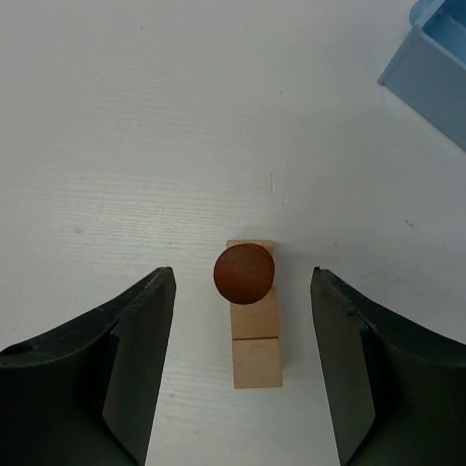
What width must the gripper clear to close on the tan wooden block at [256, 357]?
about 3 centimetres

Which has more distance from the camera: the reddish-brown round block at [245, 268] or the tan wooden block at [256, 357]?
the tan wooden block

